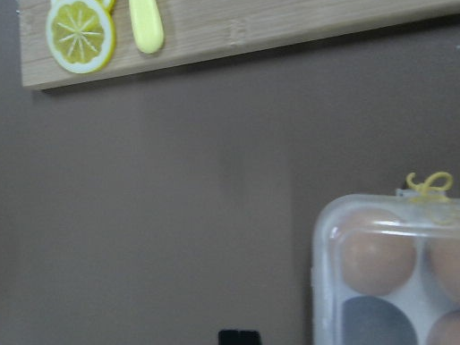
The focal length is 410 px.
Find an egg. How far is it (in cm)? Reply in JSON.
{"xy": [376, 257], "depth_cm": 18.9}
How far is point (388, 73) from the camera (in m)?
0.24
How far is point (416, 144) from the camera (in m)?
0.23
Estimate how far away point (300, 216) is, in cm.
25.8
